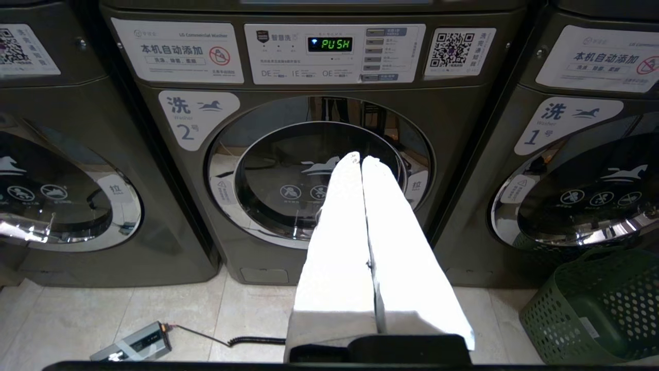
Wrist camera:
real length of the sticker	0.182 m
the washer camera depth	0.759 m
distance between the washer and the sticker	0.358 m
